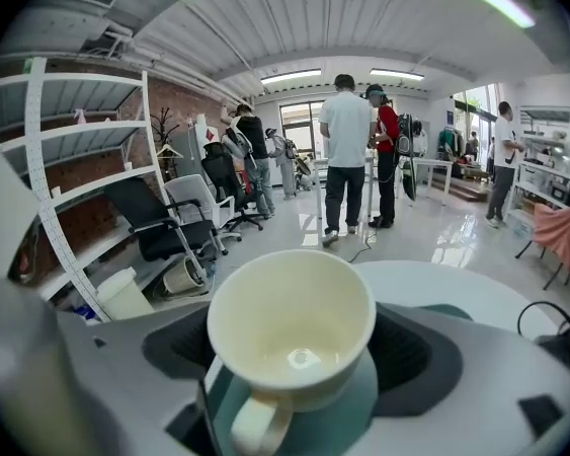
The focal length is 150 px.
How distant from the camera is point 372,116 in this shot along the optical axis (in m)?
1.057

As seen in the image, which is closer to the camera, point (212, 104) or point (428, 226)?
point (428, 226)

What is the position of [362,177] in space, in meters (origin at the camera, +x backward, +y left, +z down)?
(-1.298, -0.725, -0.469)

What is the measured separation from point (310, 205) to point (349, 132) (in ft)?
5.359

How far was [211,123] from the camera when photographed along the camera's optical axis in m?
2.721

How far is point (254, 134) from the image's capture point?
1764mm

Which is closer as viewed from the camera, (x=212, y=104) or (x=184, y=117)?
(x=184, y=117)

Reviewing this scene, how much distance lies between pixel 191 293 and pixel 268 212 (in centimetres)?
158.9

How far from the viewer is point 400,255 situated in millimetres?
1138

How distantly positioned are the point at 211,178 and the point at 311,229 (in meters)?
1.374

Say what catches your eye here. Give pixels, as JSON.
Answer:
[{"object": "cup", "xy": [293, 321]}, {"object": "teal mat", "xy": [360, 416]}]

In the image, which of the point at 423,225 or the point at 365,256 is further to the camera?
the point at 423,225

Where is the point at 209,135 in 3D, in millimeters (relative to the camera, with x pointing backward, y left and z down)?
(-1898, 1103, -1342)

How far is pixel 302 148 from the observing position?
4.271 m

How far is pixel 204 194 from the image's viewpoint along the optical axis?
1.284 metres

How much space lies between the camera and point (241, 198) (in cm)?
177.8

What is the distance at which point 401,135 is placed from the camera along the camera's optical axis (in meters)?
1.052

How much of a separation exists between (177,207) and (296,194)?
267.4 centimetres
